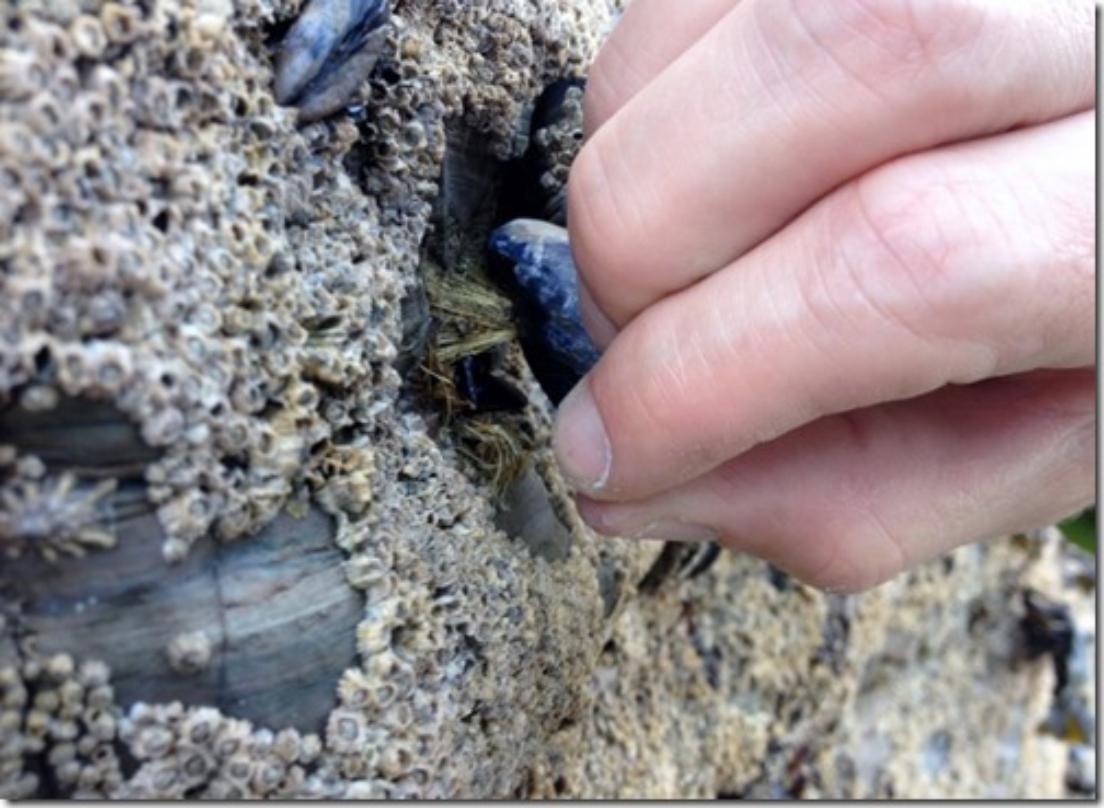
The camera sees the blue-black shell near 548,287 at a depth of 0.193 meters.
